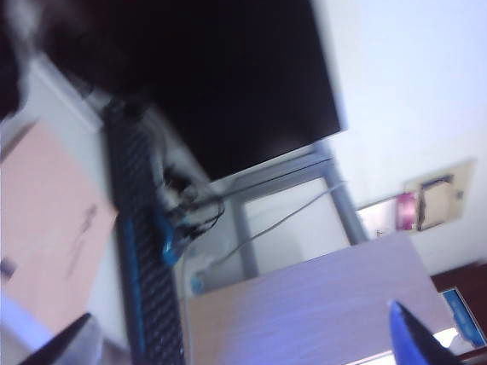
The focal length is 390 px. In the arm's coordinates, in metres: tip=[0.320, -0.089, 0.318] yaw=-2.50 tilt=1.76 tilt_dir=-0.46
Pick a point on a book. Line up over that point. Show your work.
Book: at (48, 230)
Where the gripper would land: left of the image
Error right in the image ≈ -0.050 m, ignoring height (the point only appears right of the landing spot because of the viewpoint)
Error up in the image ≈ 0.294 m
Image right, in the arm's axes = (cos(yaw), sin(yaw)) = (cos(-2.50), sin(-2.50)) = (-0.801, -0.598)
Image up, in the arm's axes = (-sin(yaw), cos(yaw)) = (0.598, -0.801)
Move = error right × image right + error up × image up = -0.050 × (-0.801, -0.598) + 0.294 × (0.598, -0.801) = (0.216, -0.206) m
Target = tip + move = (0.320, -0.089) + (0.216, -0.206) = (0.536, -0.295) m
Length of the move = √(0.216² + (-0.206)²) = 0.298 m
Already lined up (within 0.02 m)? 0.298 ≥ 0.02, so no
